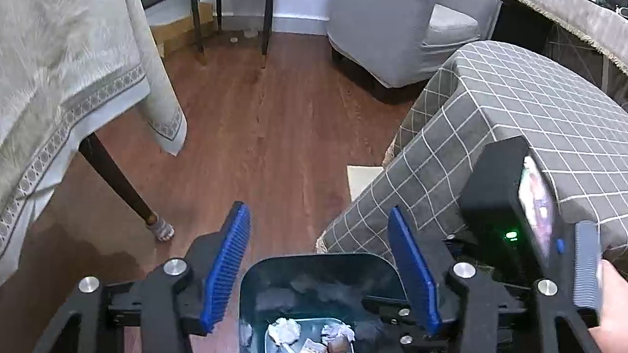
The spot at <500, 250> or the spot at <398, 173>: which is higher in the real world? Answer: spot at <500, 250>
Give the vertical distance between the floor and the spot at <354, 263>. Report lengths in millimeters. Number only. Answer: 265
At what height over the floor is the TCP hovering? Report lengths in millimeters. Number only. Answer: 568
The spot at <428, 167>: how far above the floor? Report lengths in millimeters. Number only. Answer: 430
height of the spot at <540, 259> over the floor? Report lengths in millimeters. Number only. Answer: 580
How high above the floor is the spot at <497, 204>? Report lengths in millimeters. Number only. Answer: 591
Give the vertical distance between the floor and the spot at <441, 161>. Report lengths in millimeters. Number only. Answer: 448
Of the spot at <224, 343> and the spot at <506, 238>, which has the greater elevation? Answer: spot at <506, 238>
